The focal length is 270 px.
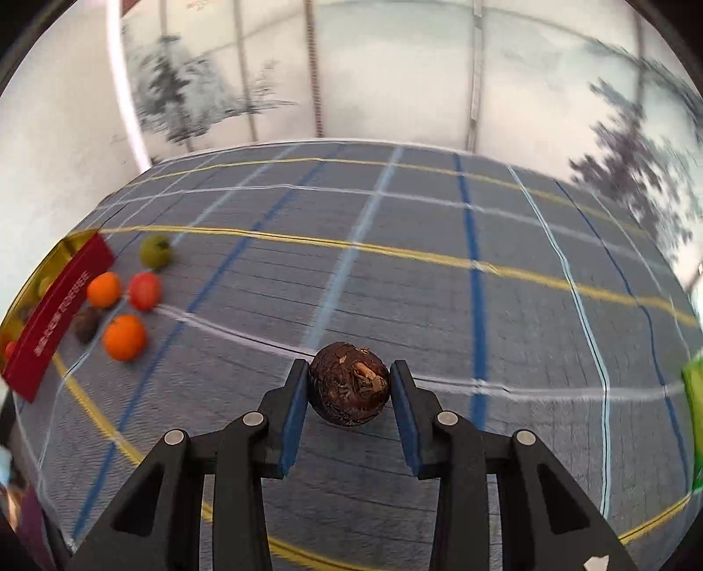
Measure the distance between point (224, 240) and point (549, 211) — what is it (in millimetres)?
404

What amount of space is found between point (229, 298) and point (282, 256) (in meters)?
0.06

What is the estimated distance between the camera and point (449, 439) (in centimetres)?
6.8

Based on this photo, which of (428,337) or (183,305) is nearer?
(428,337)

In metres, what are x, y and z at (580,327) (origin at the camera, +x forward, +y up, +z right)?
(0.157, -0.022, 0.185)

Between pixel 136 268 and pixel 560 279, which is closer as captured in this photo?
pixel 560 279

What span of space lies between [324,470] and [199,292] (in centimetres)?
17.1

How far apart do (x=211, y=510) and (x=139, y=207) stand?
0.51 metres

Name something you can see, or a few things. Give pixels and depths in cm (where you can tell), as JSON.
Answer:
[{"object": "tray", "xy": [53, 307]}, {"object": "wrinkled brown fruit", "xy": [349, 384], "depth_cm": 10.7}]

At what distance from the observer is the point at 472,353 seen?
154mm

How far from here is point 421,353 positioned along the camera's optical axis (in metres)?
0.16

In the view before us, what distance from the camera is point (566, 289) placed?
7.28 inches

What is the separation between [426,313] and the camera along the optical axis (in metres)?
0.18

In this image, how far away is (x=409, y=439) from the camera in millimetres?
77

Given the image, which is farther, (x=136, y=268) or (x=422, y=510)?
(x=136, y=268)

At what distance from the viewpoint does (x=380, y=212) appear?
0.27m

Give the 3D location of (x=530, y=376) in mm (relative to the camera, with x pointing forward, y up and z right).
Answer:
(137, -49, 114)

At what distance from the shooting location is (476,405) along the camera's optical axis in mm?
131
